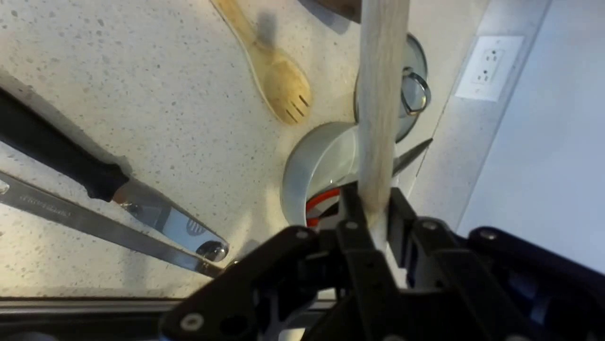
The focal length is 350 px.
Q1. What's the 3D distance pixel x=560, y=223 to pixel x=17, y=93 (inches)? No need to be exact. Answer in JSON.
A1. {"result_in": 25}

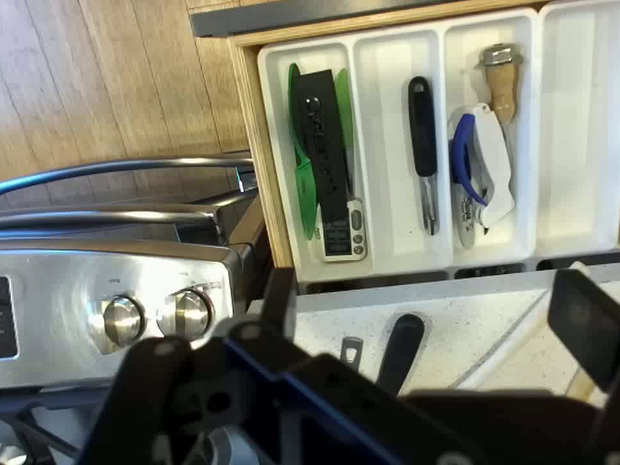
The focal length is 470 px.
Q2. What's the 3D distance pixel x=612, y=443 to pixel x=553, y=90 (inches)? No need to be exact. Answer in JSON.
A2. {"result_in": 21}

